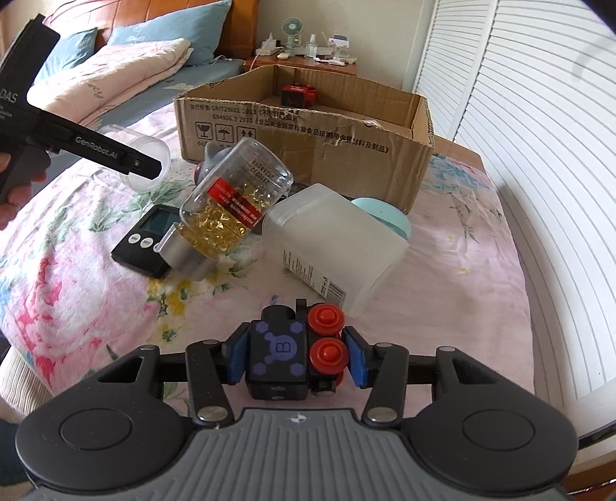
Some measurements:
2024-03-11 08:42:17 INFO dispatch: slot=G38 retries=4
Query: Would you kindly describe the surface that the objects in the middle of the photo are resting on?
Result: They are resting on a pink cloth with a floral pattern.
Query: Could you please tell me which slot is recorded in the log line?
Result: The recorded slot is G38.
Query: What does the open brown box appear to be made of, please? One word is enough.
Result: Cardboard
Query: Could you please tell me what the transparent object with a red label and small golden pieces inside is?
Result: It is a clear jar holding small golden capsules.
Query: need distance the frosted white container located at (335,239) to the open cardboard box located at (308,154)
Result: It comes to 107 mm.
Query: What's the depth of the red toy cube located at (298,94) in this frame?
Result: Approximately 376 mm.
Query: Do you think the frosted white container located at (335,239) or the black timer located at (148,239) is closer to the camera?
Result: The frosted white container, I think.
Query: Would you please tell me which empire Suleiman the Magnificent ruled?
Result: The Ottoman Empire
